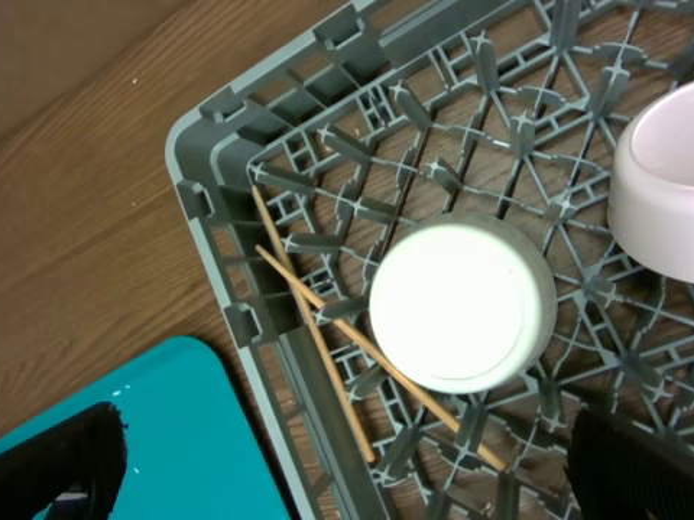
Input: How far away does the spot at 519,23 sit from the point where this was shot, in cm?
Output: 34.0 cm
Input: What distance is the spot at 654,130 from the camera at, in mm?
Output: 235 mm
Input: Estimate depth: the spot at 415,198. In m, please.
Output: 0.368 m
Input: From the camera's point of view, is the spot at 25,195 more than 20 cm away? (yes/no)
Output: yes
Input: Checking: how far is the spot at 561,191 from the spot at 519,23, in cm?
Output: 12.8 cm
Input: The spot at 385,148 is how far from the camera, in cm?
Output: 37.3 cm
